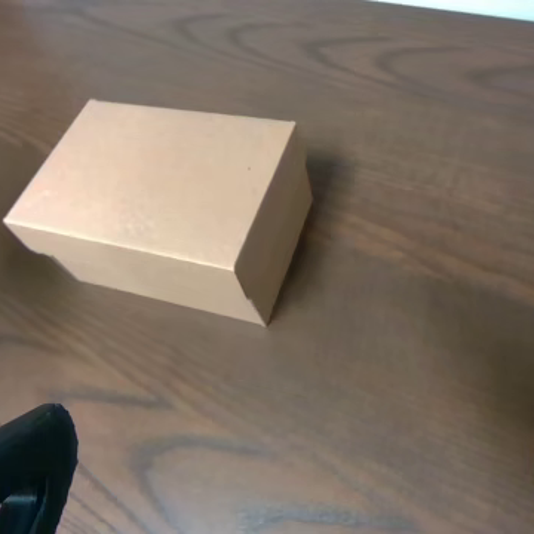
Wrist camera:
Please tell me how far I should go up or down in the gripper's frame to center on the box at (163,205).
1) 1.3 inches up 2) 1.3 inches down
2
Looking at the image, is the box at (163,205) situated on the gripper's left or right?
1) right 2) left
2
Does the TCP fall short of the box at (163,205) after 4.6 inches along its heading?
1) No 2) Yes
2
